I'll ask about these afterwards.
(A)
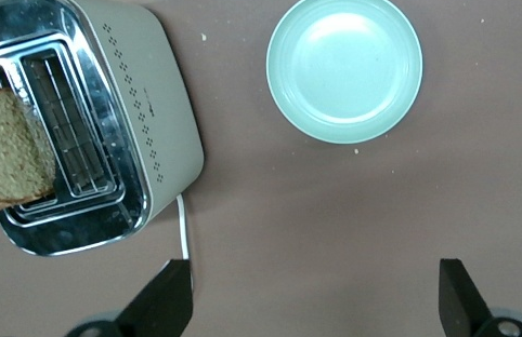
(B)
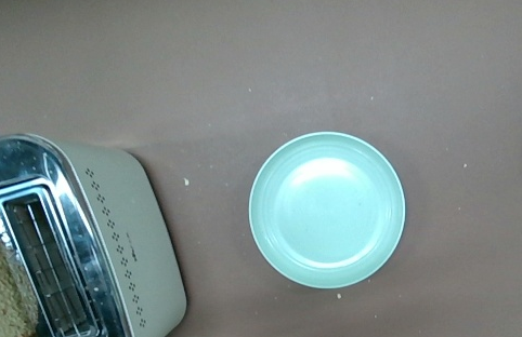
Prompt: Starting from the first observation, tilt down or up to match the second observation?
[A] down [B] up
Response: [B]

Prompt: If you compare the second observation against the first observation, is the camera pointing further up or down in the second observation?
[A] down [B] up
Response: [B]

